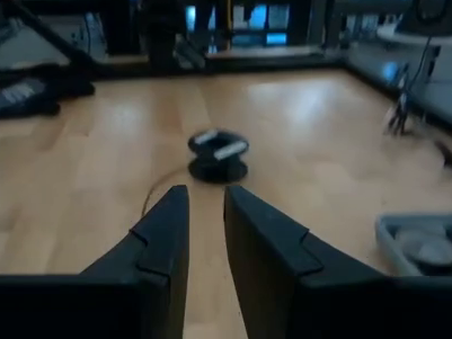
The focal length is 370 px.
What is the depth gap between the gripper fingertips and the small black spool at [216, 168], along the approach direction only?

0.275 m along the approach axis.

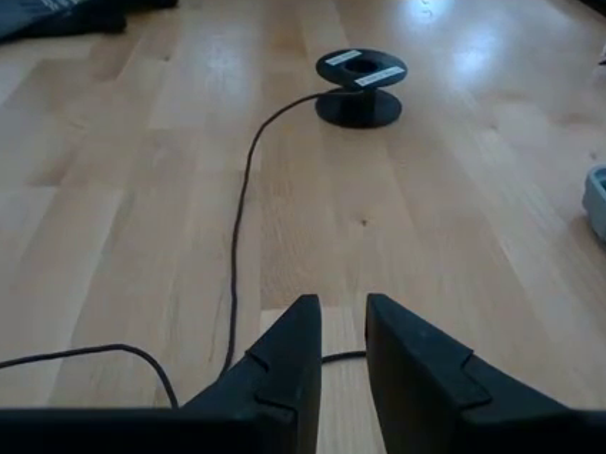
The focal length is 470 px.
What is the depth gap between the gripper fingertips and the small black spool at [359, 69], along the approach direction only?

0.279 m along the approach axis.

